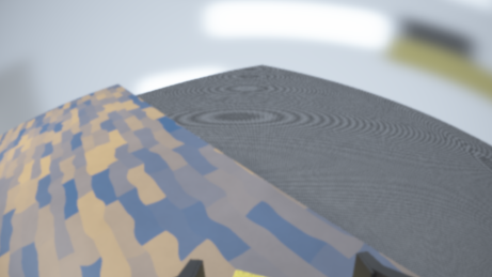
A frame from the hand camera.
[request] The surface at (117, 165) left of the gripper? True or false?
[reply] true
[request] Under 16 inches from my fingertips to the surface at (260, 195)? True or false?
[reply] true
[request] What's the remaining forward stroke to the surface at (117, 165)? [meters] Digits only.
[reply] 0.295
